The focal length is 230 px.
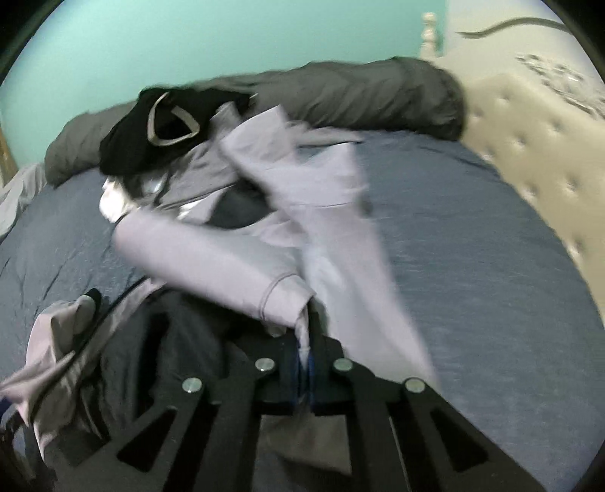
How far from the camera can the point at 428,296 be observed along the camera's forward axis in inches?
10.03

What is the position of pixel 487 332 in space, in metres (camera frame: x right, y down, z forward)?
(0.229, 0.089, 0.206)

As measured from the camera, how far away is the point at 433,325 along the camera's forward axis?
0.748 ft

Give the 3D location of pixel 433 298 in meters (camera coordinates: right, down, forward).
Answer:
(0.164, 0.048, 0.251)

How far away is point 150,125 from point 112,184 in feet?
0.66

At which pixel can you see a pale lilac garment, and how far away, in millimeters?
[211, 261], 132 millimeters

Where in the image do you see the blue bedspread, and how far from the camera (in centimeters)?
(472, 246), 29.9 centimeters

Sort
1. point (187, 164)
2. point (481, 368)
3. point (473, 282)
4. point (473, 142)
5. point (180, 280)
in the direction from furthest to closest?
1. point (473, 142)
2. point (187, 164)
3. point (473, 282)
4. point (481, 368)
5. point (180, 280)

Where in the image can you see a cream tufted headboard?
[529,151]

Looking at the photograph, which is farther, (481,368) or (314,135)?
(314,135)

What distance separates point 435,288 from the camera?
0.857ft

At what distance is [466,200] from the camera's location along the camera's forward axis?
375 mm

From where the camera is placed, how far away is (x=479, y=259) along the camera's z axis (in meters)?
0.28

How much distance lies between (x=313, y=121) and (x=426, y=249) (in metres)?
0.51

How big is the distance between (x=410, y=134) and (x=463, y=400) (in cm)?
71.2

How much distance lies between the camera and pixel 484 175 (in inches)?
17.04

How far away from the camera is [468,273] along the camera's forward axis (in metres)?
0.27

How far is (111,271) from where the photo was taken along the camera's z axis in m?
0.29

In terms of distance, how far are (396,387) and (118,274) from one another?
39.4cm

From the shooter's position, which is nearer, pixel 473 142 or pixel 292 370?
pixel 292 370
